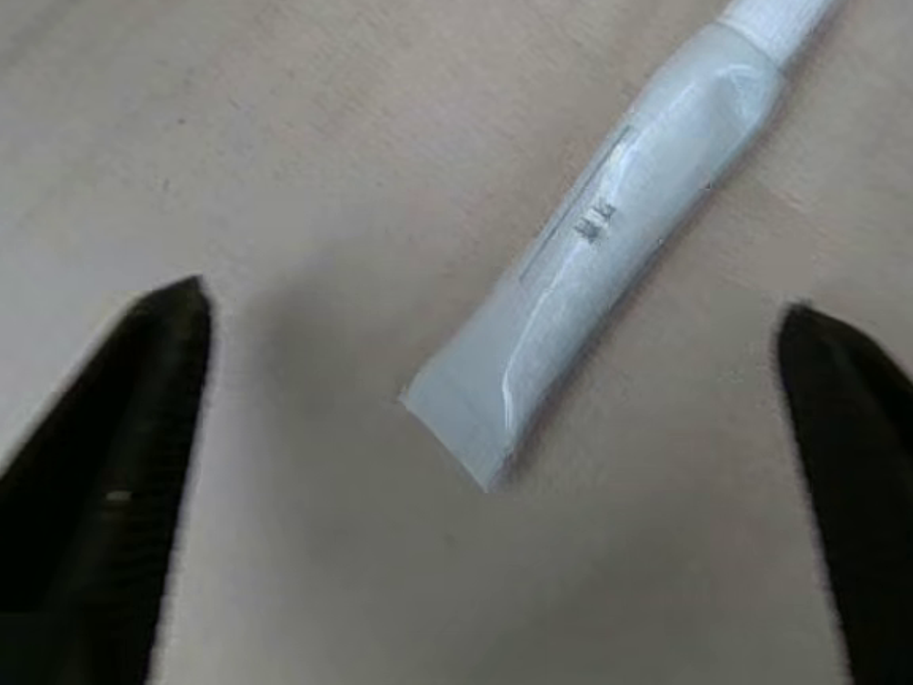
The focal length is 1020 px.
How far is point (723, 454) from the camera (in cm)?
12.6
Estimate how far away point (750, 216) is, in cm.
12.5
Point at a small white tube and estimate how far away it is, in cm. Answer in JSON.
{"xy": [677, 141], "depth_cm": 12.1}
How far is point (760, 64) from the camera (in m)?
0.120
